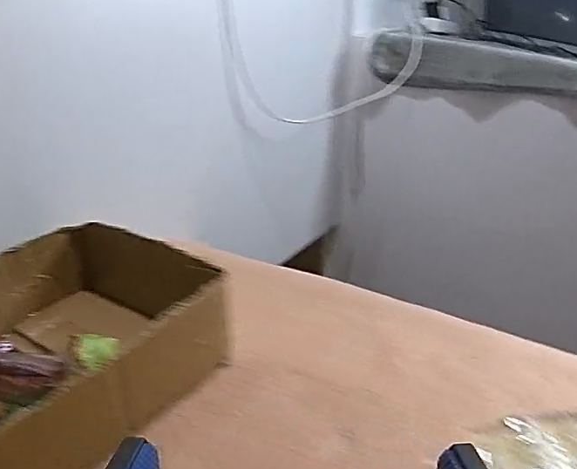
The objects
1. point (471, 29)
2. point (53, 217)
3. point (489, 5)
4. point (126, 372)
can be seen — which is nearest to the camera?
point (126, 372)

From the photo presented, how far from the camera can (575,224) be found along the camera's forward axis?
2.278ft

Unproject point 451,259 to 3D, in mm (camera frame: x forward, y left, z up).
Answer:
(818, -255, -35)

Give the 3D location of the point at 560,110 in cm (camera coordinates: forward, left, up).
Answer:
(66.3, -37.2, 18.3)

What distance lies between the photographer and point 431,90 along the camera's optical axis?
754 millimetres

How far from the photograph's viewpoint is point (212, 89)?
56.1cm

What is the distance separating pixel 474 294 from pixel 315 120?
0.364 meters

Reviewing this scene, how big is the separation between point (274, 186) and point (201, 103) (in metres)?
0.192

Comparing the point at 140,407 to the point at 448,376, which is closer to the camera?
the point at 140,407

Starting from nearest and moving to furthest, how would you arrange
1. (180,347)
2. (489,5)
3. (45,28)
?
1. (180,347)
2. (45,28)
3. (489,5)

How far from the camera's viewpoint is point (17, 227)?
0.386 m

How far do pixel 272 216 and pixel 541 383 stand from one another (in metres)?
0.465

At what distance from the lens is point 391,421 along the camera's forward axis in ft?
0.967

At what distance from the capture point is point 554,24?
126.8 centimetres

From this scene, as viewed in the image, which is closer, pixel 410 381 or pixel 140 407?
pixel 140 407

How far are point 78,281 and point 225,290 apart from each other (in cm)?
16.0

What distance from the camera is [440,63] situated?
2.398 feet

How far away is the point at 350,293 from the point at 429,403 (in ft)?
0.448

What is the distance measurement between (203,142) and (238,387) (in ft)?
1.047

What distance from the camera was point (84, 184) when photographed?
1.445 ft

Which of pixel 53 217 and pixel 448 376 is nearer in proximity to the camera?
pixel 448 376

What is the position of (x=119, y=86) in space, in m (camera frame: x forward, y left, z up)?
(0.450, 0.148, 0.134)

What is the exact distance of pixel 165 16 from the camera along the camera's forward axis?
0.475 meters
